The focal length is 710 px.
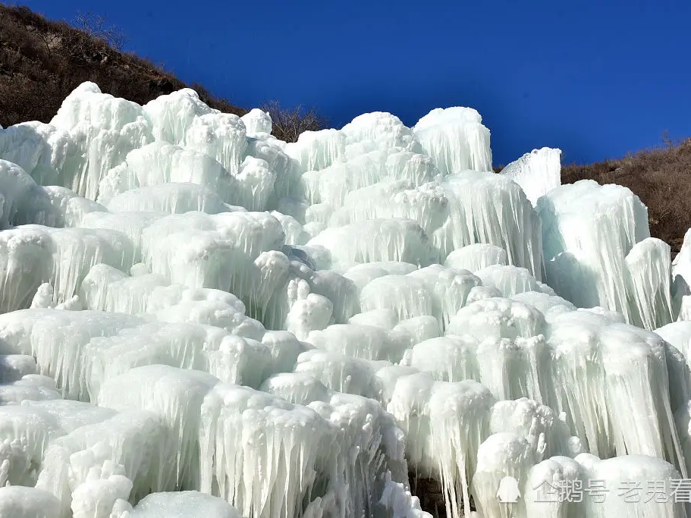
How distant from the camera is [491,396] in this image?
6374 millimetres

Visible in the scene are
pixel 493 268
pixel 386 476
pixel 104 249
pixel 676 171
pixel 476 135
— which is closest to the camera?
pixel 386 476

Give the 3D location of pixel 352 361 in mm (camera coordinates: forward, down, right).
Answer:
(6273, 906, 61)

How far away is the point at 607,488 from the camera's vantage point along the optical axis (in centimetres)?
583

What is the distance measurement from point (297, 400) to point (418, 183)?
561cm

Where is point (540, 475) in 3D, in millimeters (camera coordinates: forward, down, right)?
(5795, 1775, 1595)

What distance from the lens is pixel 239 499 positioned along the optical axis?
4.87 metres

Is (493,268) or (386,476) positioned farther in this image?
(493,268)

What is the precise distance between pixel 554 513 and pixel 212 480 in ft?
8.99

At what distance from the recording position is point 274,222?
7597 millimetres

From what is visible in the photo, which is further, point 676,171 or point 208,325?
point 676,171

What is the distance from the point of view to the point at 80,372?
548cm

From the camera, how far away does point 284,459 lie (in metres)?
4.85

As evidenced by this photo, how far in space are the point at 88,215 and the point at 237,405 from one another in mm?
3868

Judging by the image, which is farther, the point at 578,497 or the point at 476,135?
the point at 476,135

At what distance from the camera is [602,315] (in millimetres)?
7919

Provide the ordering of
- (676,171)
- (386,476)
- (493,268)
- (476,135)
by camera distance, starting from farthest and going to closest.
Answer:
(676,171)
(476,135)
(493,268)
(386,476)

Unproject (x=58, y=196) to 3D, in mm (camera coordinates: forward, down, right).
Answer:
(7899, -700, -3198)

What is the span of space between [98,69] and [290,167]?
420 inches

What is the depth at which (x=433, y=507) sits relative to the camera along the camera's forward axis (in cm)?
633

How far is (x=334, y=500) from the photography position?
17.1 ft

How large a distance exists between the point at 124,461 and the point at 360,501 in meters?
1.85

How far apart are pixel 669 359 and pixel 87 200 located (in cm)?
659
